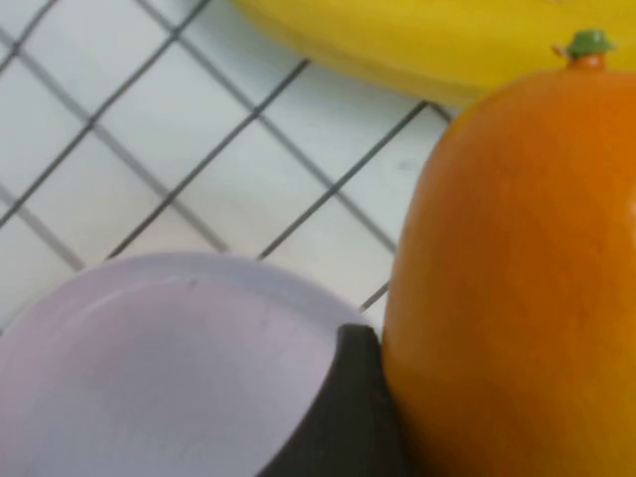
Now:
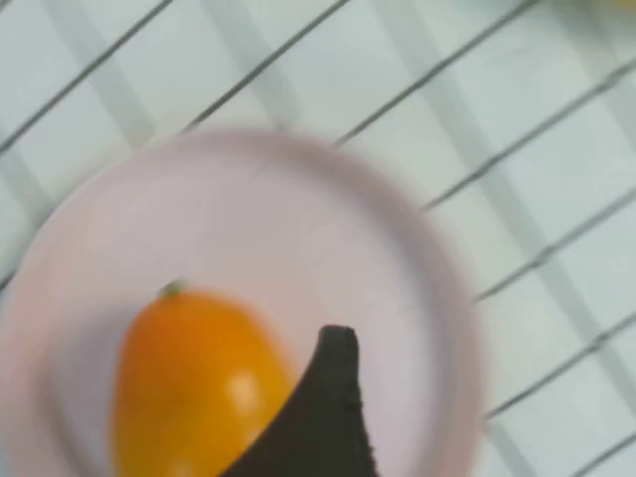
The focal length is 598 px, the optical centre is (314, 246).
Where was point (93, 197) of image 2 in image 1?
[35, 325]
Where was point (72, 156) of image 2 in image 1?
[15, 283]
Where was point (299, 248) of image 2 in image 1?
[242, 359]
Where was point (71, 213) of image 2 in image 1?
[14, 342]
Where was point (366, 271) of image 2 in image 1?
[309, 377]
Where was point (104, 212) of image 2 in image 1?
[46, 339]
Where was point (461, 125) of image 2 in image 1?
[386, 229]
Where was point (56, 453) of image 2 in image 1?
out of view
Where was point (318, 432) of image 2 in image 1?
on the gripper
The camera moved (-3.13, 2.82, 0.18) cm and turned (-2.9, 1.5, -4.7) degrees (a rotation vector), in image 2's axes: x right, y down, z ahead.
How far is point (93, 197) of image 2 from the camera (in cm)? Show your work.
Match in image 1: (35, 325)
Lens distortion: small
With the camera's turn undone = (35, 325) rotated by (2.9, -1.5, 4.7) degrees = (13, 271)
Disparity in x = 13 - 93 = -80 px
Pixels from centre = 13 - 314 = -301 px
Depth = (focal length * move right - pixels from centre * move ahead) / disparity = (598 * (-3.13) - (-301) * 0.18) / (-80) = (-1871.74 - (-54.18)) / (-80) = -1817.56 / (-80) = 22.7 cm
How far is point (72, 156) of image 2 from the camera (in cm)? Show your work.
Match in image 1: (15, 283)
Lens distortion: small
With the camera's turn undone = (15, 283) rotated by (2.9, -1.5, 4.7) degrees = (-5, 227)
Disparity in x = -5 - 72 = -77 px
Pixels from centre = -5 - 314 = -319 px
Depth = (focal length * move right - pixels from centre * move ahead) / disparity = (598 * (-3.13) - (-319) * 0.18) / (-77) = (-1871.74 - (-57.42)) / (-77) = -1814.32 / (-77) = 23.6 cm
